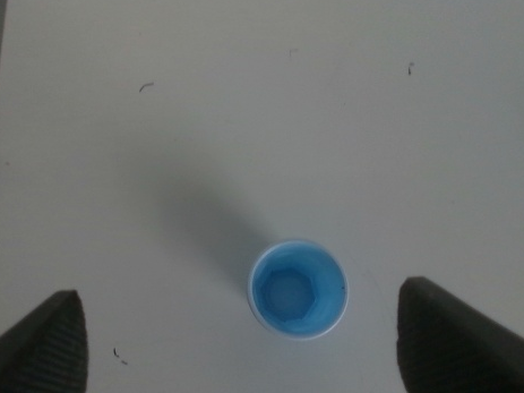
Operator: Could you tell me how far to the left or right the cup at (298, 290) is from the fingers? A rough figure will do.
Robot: Roughly 5 cm to the right.
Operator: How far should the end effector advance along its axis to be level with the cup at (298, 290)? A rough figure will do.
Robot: Close to 27 cm.
